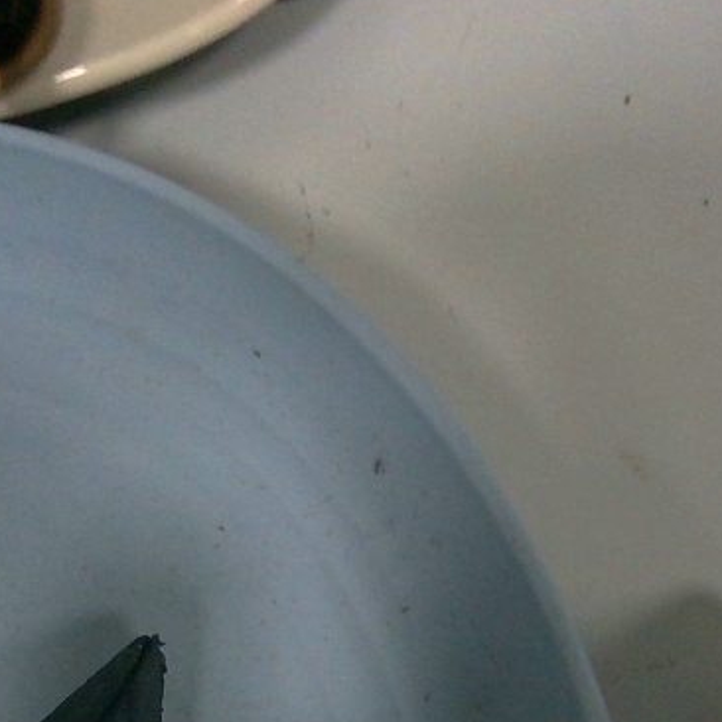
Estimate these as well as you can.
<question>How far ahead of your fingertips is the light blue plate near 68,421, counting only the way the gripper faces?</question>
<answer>0.032 metres</answer>
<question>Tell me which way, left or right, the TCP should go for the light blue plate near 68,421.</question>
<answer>left</answer>
